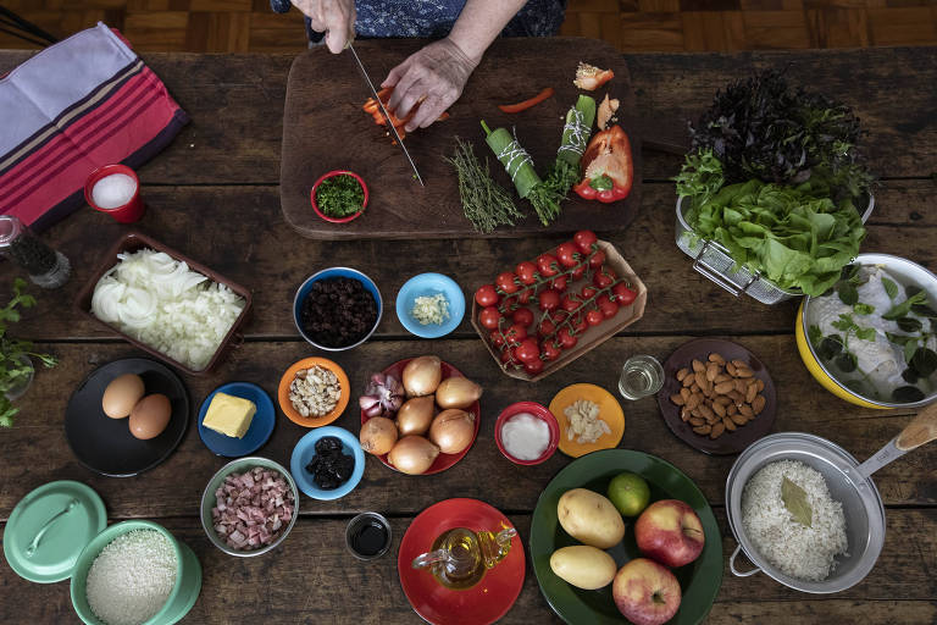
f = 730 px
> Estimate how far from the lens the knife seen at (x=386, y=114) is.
I'd say 99.1 centimetres.
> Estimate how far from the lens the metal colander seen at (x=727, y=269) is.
I'd say 93.9 centimetres.
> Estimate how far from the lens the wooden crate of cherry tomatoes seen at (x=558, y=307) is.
I'd say 94.9 centimetres.
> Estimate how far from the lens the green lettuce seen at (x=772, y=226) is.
I'd say 82.4 centimetres.
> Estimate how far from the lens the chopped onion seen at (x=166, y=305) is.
I'd say 93.2 centimetres.
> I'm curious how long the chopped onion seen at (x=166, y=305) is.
Best guess, 17.6 centimetres.
